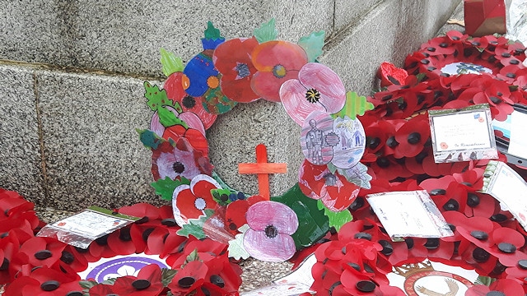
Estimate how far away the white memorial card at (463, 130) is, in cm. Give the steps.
Edge pixels: (431, 139), (493, 131)
True size: about 26.8 cm
Size in the image = sqrt((493 - 431)^2 + (139 - 131)^2) = 63 px
Focal length: about 610 px
Distance = focal length * true size / size in the image = 610 * 26.8 / 63 = 259.5 cm
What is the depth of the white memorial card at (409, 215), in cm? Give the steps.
Edge pixels: (366, 196), (453, 235)
True size: about 34.5 cm
Size in the image = sqrt((453 - 366)^2 + (235 - 196)^2) = 95 px
Distance = focal length * true size / size in the image = 610 * 34.5 / 95 = 221.5 cm
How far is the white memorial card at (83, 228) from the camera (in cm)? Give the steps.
Edge pixels: (37, 235), (142, 218)
True size: about 38.9 cm
Size in the image = sqrt((142 - 37)^2 + (235 - 218)^2) = 106 px
Distance = focal length * true size / size in the image = 610 * 38.9 / 106 = 223.9 cm
